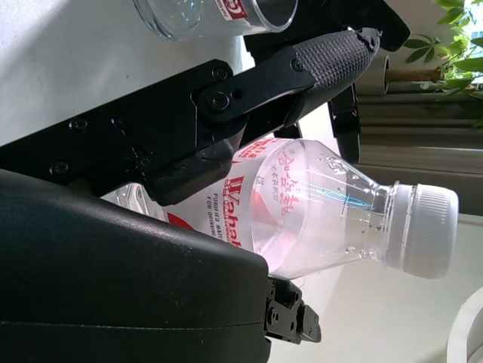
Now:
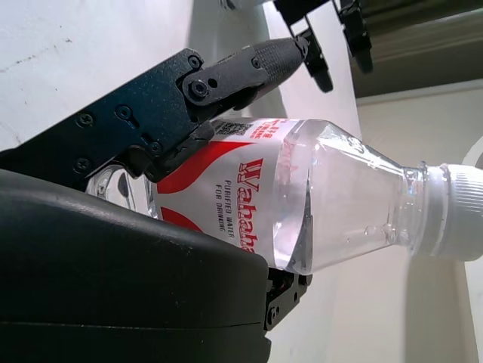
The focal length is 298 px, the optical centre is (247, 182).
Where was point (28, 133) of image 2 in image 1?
out of view
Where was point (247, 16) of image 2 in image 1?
[205, 43]
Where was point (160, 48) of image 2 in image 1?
out of view
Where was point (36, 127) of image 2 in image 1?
out of view
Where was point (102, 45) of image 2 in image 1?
out of view
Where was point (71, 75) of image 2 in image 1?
out of view
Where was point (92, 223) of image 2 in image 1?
on the gripper
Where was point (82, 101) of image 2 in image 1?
out of view
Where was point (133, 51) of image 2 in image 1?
out of view
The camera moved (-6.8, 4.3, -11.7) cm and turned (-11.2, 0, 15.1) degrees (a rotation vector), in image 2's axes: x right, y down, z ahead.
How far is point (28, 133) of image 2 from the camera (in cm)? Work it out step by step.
In image 1: out of view, so can't triangulate
Estimated depth ~ 14.0 cm
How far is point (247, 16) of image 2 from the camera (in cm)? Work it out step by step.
In image 1: (205, 43)
Lens distortion: small
Without the rotation = (205, 43) rotated by (11.2, 0, -15.1) degrees = (153, -17)
Parallax in x = 153 - 247 = -94 px
Pixels from centre = 153 - 247 = -94 px
Depth = (focal length * move right - pixels from centre * move ahead) / parallax = (298 * (-6.8) - (-94) * (-11.7)) / (-94) = (-2026.4 - 1099.8) / (-94) = -3126.2 / (-94) = 33.3 cm
